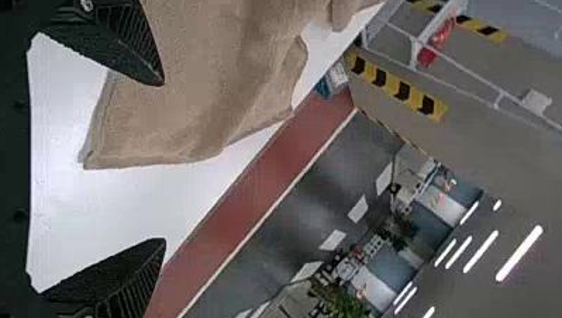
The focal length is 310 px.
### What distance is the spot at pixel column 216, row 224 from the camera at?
241.3 centimetres

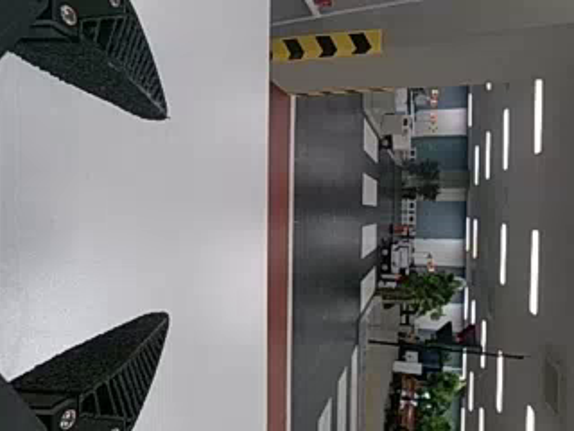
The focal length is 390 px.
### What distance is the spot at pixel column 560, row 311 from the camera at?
448.2 centimetres

